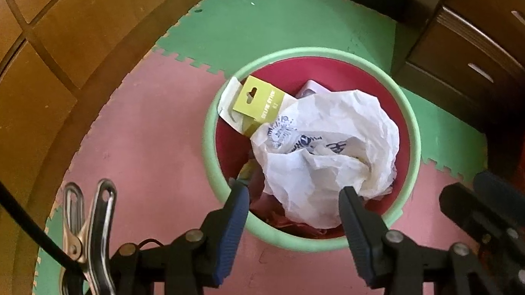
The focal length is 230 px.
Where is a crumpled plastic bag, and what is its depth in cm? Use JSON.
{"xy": [328, 152], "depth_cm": 22.7}
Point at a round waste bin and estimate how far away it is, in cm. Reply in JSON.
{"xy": [410, 171], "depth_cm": 22.6}
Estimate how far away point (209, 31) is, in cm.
62.8
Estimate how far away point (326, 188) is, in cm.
22.7
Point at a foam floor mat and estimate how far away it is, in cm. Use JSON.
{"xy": [148, 145], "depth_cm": 46.1}
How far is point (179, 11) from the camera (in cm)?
62.2
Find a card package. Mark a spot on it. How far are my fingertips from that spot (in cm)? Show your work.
Where the fingertips would meet: at (292, 191), depth ≈ 13.1 cm
Card package: at (258, 105), depth ≈ 23.8 cm
Ahead = object depth - fingertip depth = 23.8 - 13.1 = 10.7 cm
Right of the fingertips ≈ -3.6 cm
Down from the fingertips ≈ -6.1 cm
Distance = √(ahead² + right² + down²) = √(10.7² + (-3.6)² + (-6.1)²) = 12.8 cm
